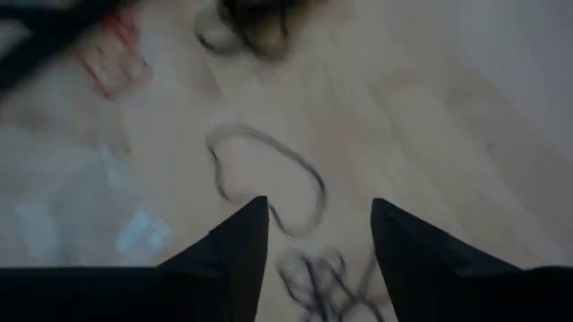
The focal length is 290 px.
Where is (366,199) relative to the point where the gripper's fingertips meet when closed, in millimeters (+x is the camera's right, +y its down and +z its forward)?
(55, 13, 134)

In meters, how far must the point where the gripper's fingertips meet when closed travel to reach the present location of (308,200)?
0.15

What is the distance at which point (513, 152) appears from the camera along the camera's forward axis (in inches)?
8.68

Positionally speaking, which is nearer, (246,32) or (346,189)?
(346,189)

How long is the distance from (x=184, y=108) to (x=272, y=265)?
0.673 ft

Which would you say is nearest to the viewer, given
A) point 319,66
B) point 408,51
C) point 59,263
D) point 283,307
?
point 283,307

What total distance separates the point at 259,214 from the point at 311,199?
0.17 meters

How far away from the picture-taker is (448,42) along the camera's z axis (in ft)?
0.87

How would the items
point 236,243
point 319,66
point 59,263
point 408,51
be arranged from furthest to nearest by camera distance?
point 59,263 > point 319,66 > point 408,51 > point 236,243

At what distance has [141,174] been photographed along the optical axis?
12.85 inches

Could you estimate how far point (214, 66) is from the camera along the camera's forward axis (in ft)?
1.12

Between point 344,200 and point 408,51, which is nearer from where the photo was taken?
point 344,200

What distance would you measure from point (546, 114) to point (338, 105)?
0.534 ft

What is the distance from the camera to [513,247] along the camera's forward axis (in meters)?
0.20

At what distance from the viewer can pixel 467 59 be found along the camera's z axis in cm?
25.3

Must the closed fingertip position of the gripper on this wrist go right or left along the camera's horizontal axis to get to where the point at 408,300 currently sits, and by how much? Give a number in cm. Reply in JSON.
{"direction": "right", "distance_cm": 2.1}

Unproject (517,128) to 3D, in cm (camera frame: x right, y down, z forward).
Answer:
(17.9, -2.7, 22.5)

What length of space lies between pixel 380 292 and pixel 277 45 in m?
0.26

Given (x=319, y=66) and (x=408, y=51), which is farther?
(x=319, y=66)

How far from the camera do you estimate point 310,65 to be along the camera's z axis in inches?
11.90

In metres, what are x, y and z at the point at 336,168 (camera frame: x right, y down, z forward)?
(0.042, 0.006, 0.260)

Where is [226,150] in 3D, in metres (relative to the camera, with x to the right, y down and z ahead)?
(-0.065, -0.012, 0.301)

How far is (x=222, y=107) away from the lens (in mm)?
320

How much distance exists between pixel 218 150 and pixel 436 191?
8.19 inches

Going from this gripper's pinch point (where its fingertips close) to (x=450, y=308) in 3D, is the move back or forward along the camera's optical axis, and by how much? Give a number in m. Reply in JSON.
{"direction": "back", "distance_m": 0.050}

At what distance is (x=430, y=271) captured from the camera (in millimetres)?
66

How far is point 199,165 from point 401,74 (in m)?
0.22
